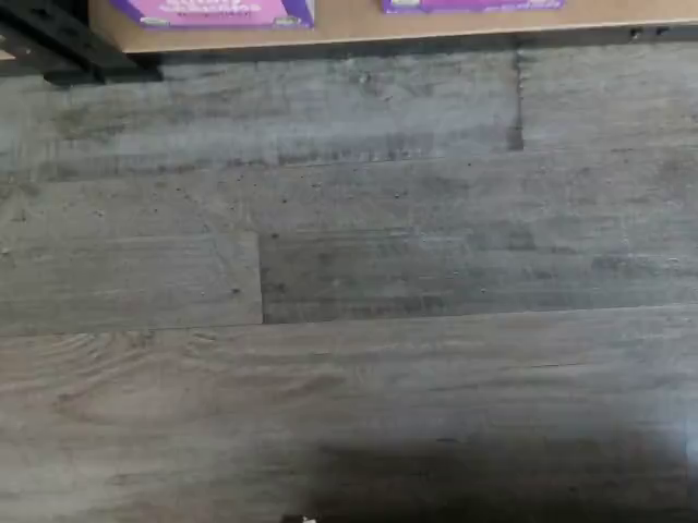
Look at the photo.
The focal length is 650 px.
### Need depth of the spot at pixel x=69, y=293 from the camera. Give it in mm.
611 mm

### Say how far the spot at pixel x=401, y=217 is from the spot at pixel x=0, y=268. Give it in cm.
37.6 cm

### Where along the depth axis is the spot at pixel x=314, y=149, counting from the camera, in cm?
59.3 cm

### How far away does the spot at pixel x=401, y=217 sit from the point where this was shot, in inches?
23.1 in

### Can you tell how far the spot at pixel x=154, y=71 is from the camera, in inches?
23.3 in

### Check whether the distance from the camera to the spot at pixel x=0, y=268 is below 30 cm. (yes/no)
no

